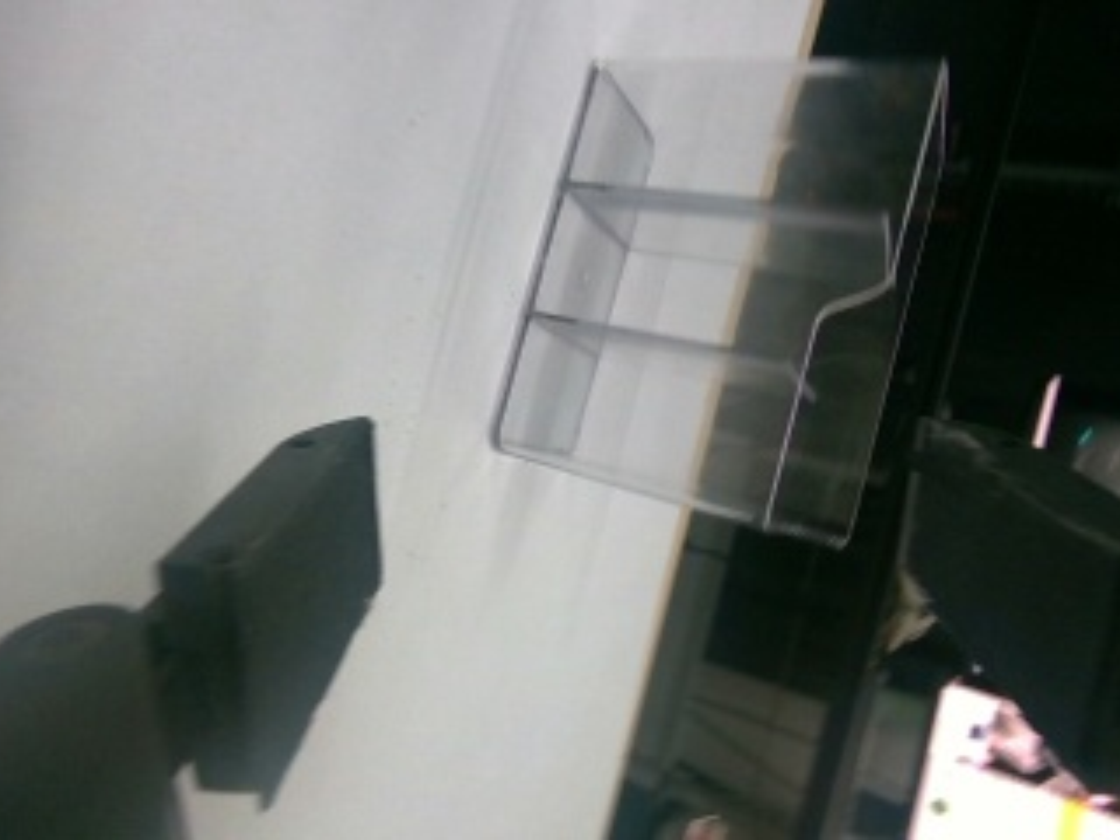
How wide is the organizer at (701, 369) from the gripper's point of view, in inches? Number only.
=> 4.5
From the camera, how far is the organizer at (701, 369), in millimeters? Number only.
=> 204
